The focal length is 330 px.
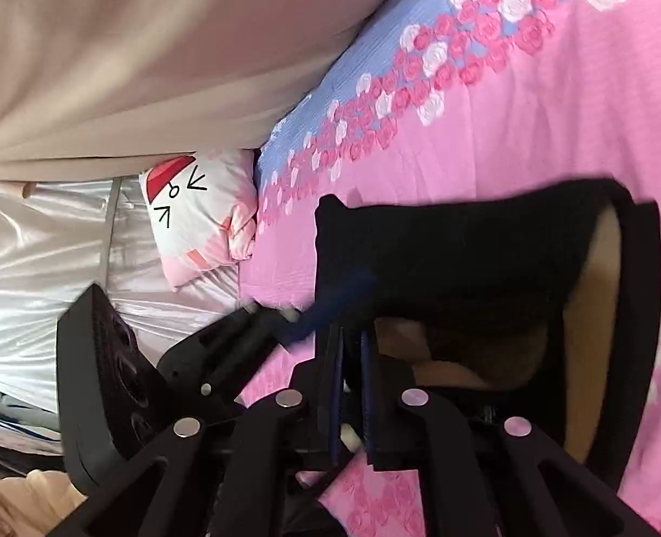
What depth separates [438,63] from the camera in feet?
0.779

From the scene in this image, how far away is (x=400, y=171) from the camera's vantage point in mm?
287

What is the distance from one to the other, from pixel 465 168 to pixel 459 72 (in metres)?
0.083

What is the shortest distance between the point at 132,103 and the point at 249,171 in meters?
0.425

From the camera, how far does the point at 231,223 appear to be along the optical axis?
0.812m

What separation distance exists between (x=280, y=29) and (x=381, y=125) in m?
0.162

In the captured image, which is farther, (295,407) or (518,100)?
(518,100)

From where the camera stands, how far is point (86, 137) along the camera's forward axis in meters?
0.524

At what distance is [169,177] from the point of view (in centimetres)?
78.9

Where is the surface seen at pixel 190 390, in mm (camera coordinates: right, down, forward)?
(-80, 70, 169)

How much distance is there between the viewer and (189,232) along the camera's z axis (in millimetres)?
813

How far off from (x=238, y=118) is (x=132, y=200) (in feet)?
1.620

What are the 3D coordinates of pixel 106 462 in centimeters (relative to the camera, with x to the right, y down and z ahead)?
(-6.9, 6.0, 7.1)

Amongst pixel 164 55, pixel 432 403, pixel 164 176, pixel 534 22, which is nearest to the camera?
pixel 432 403

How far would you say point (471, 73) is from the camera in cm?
20.4

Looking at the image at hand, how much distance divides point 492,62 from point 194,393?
0.289 meters

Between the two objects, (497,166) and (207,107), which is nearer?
(497,166)

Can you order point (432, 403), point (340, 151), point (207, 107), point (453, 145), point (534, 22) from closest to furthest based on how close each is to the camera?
point (432, 403)
point (534, 22)
point (453, 145)
point (340, 151)
point (207, 107)

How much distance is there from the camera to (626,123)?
104 millimetres

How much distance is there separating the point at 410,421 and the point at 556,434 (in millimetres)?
108

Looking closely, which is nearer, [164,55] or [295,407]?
[295,407]

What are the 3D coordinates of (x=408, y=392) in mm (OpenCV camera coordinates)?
(20, 33, 81)

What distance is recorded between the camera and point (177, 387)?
6.67 inches
